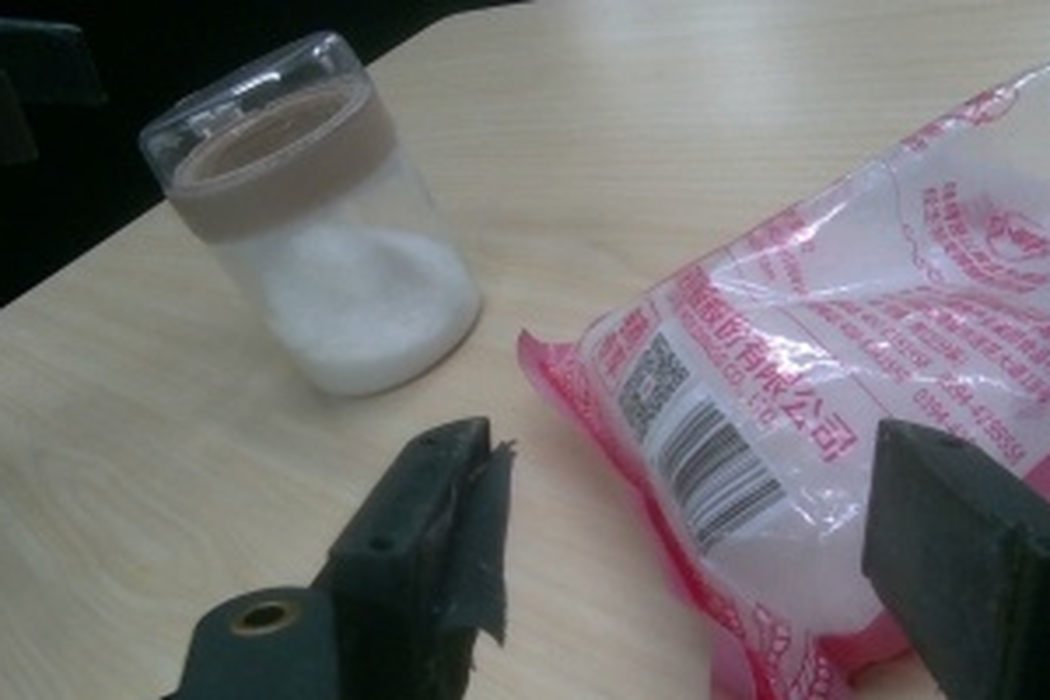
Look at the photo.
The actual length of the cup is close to 12.1 cm.
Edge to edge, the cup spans 7.1 cm.
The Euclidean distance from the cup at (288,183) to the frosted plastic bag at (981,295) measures 20.0 cm.
